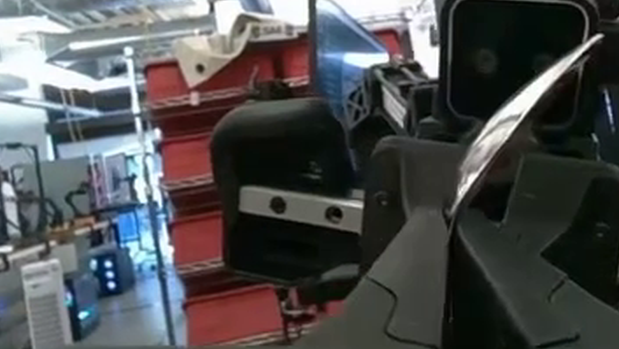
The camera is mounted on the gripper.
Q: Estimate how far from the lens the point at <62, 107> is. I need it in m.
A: around 5.150m
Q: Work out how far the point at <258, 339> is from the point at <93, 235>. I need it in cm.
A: around 316.8cm
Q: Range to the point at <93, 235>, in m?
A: around 5.238m
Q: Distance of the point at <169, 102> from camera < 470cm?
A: yep
